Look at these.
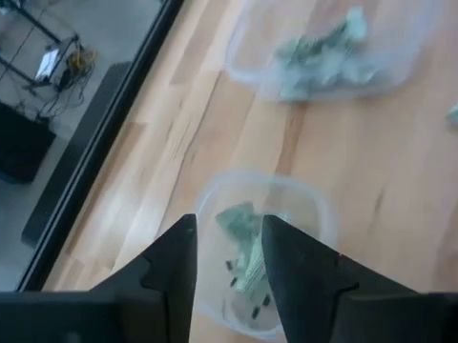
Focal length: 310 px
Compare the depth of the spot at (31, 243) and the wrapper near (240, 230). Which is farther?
spot at (31, 243)
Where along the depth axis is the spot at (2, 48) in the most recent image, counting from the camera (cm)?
380.8
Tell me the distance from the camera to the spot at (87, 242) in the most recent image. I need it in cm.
32.2
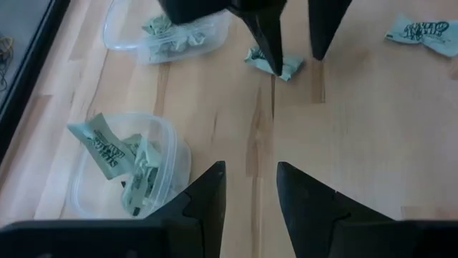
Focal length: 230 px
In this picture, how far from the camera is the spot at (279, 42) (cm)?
17.3
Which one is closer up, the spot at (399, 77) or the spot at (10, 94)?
spot at (399, 77)
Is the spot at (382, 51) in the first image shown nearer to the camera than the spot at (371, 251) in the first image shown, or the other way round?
spot at (371, 251) in the first image shown
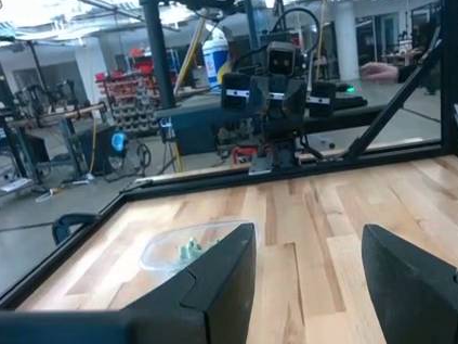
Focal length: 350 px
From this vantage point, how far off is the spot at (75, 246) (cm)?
47.5
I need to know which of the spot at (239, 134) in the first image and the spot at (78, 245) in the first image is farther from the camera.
spot at (78, 245) in the first image
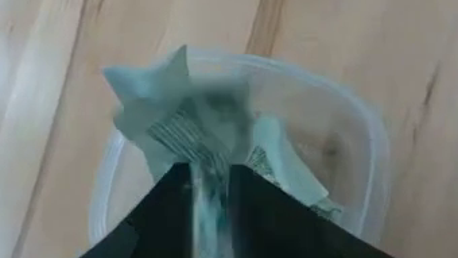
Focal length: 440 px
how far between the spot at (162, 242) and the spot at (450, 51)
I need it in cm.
14.9
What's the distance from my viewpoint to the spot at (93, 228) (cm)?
20.3
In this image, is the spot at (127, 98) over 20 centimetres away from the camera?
No.
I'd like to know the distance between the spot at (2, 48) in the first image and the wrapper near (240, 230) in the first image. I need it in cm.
497.9
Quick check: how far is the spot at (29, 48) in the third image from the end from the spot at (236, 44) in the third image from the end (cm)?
33.1
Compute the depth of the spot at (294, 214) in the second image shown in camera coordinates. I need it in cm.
8.4
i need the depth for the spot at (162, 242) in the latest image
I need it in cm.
6.7
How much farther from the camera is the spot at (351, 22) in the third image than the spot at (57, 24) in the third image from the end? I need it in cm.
256.4
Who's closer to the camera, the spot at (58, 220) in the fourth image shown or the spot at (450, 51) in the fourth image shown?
spot at (450, 51) in the fourth image shown
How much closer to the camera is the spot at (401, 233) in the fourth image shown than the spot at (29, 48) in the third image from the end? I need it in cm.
18.0
